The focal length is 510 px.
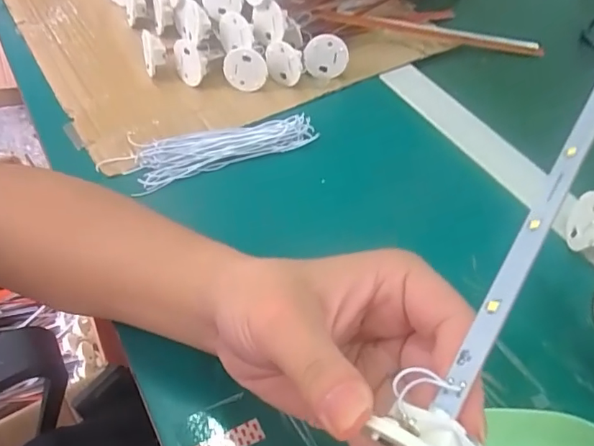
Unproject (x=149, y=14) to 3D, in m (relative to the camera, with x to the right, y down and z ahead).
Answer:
(-0.155, -0.214, 0.533)

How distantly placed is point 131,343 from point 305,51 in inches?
11.87

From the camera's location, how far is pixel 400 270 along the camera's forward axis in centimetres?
19.2

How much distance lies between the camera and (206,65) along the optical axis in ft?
1.531

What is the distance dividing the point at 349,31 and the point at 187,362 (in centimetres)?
38.0

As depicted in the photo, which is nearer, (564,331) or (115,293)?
(115,293)

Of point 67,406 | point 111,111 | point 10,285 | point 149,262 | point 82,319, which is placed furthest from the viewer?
point 82,319

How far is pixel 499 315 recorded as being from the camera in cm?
16.0

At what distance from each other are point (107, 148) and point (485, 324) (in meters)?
0.340

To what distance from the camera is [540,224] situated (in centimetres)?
17.4

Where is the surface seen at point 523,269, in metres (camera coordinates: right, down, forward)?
(0.070, 0.015, 0.167)

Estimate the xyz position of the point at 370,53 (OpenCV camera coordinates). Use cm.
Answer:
(6.8, -15.9, 50.9)

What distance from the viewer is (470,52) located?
543 mm

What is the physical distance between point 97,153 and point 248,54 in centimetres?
15.2

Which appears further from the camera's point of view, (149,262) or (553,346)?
(553,346)

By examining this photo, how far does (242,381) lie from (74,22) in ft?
1.582

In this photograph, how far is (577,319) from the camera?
340 millimetres

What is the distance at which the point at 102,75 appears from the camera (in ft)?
1.598

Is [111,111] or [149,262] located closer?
[149,262]

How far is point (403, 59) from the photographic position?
0.517 meters

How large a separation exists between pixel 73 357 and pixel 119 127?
0.525 m

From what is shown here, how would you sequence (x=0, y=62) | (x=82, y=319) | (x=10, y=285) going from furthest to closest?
(x=0, y=62) → (x=82, y=319) → (x=10, y=285)

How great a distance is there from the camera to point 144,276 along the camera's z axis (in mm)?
247
